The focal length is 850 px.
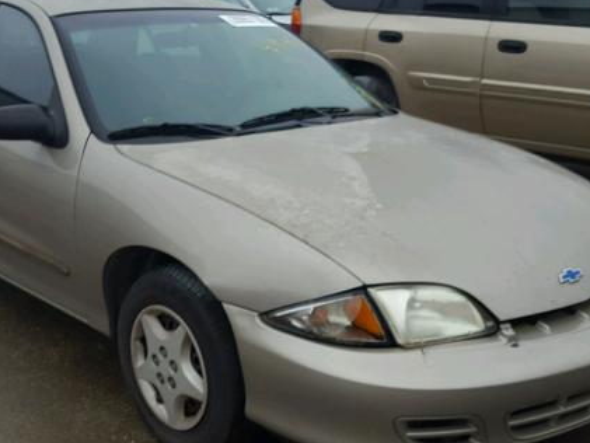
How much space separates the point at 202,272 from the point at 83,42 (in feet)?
4.28

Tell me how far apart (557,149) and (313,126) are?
2661 mm

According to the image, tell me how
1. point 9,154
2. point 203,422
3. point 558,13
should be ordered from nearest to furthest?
point 203,422
point 9,154
point 558,13

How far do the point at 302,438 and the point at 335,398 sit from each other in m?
0.20

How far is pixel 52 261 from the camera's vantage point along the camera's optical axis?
3188 mm

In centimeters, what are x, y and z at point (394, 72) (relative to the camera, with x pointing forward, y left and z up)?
(606, -71, 106)

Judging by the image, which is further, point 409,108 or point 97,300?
point 409,108

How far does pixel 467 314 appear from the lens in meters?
2.36

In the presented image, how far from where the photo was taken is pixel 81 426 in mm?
3008

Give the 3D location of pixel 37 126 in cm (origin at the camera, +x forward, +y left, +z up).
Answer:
(303, 93, 34)

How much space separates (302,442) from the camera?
2398 mm

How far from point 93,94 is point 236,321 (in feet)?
3.93

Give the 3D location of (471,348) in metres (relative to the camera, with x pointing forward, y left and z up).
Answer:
(2.32, -0.48, -0.34)

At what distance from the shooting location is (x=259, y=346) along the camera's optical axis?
2.37 meters

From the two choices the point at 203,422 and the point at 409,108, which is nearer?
the point at 203,422

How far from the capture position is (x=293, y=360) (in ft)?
7.58

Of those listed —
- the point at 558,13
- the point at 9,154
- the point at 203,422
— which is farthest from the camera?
the point at 558,13

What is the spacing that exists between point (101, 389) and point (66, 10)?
5.09 ft

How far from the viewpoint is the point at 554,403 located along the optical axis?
7.92 ft

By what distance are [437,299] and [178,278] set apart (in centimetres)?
80

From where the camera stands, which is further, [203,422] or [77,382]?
[77,382]

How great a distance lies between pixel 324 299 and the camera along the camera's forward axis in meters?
2.33

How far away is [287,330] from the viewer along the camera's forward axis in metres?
2.36
